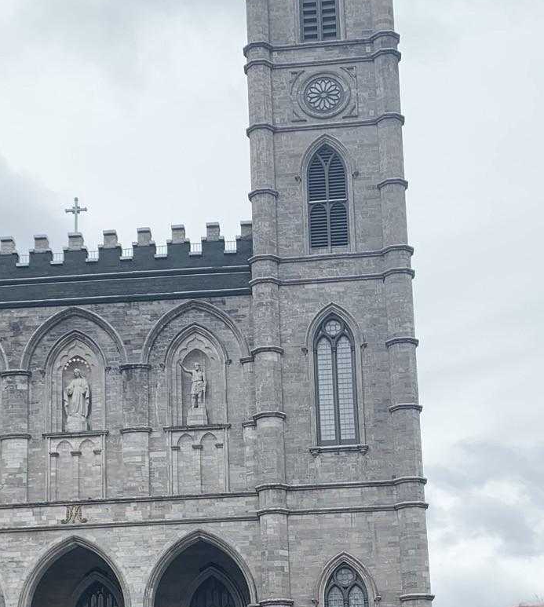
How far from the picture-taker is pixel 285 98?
48.6 meters

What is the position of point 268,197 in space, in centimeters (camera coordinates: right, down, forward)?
(-16, -384, 4630)

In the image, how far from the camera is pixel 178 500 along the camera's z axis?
4268 centimetres

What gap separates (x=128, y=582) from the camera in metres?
41.4

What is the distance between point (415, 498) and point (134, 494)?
977cm

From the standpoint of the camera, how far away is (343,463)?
42.6 m

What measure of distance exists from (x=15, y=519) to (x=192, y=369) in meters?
8.40

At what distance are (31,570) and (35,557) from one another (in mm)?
466

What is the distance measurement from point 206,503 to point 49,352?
846 cm

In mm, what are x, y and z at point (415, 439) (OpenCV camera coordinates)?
(4897, 4633, 42189)

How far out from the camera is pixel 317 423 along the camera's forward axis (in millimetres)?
43400

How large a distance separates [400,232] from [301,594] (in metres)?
13.6

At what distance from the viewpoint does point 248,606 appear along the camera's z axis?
43.1m

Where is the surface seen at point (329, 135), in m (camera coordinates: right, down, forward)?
(2.13, -6.26, 47.87)

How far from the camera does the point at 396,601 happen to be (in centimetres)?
4053

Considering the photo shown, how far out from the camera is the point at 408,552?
40832mm

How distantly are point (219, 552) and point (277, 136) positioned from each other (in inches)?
623

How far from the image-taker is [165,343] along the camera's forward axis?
45523mm
